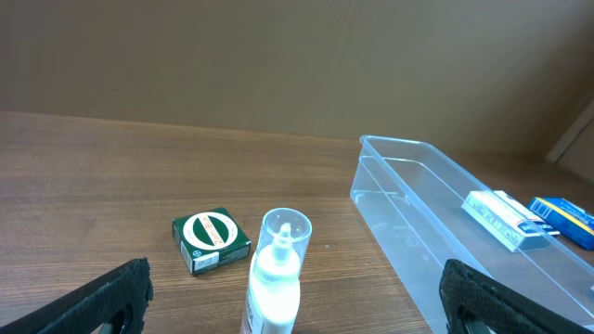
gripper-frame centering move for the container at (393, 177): 12 cm right; 10 cm down.
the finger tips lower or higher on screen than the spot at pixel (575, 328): Higher.
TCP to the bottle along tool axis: 7 cm.
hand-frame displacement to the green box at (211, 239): 9 cm left; 13 cm down; 18 cm forward.
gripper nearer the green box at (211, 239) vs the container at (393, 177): The green box.
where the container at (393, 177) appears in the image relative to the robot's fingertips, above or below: Above.
